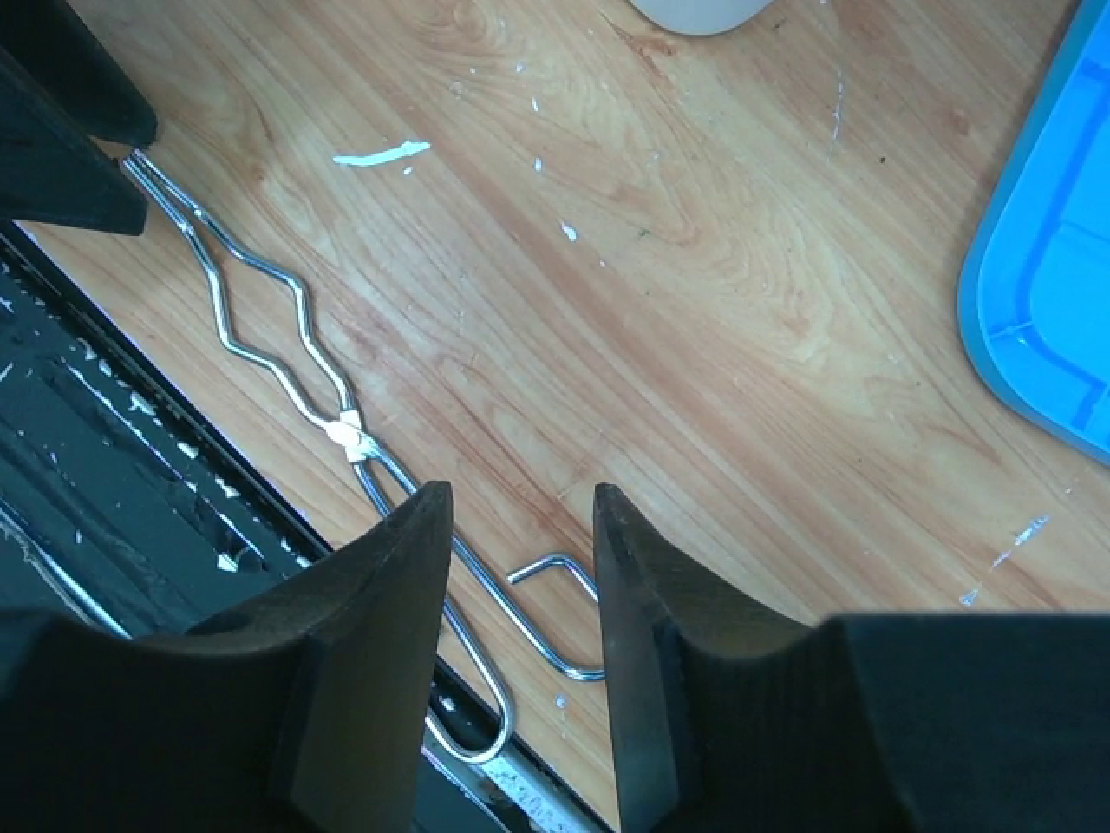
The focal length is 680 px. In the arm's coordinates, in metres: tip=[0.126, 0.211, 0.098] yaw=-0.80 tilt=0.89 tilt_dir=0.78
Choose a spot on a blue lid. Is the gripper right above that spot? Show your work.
Blue lid: pixel (1034, 282)
Spot straight below the gripper: (533, 473)
Error right in the image ≈ 0.170 m
Error up in the image ≈ 0.065 m
Image right, in the arm's axes = (cos(yaw), sin(yaw)) = (cos(-0.80), sin(-0.80)) = (0.697, -0.717)
Image up, in the arm's axes = (-sin(yaw), cos(yaw)) = (0.717, 0.697)
Move = error right × image right + error up × image up = 0.170 × (0.697, -0.717) + 0.065 × (0.717, 0.697) = (0.165, -0.077) m
New position = tip + move = (0.126, 0.211) + (0.165, -0.077) = (0.291, 0.134) m
Distance to move = √(0.165² + (-0.077)²) = 0.182 m
Lined up (within 0.02 m)? 0.182 ≥ 0.02, so no
